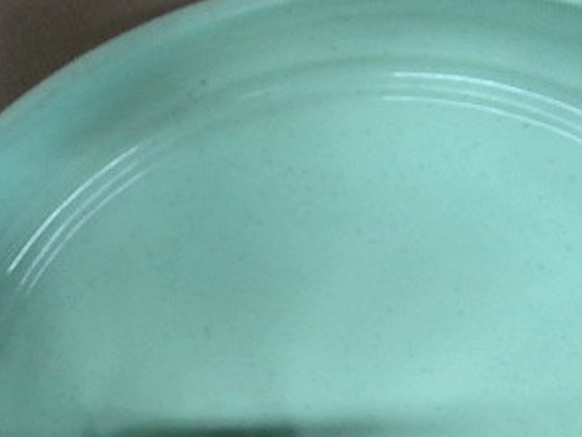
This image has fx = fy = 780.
Can you estimate how far the spot at (198, 127) is from the spot at (73, 91), in centimetres?
2.6 cm.

Can you estimate how far the spot at (170, 252) is from the green plate at pixel (492, 230), in centimetres?
5.7 cm.

Can you estimate how far the spot at (492, 357) is from the spot at (204, 152), in centimetres?
6.5 cm.

Can you estimate how far the spot at (419, 220) is from the spot at (540, 381), in centimetres?
4.0 cm.

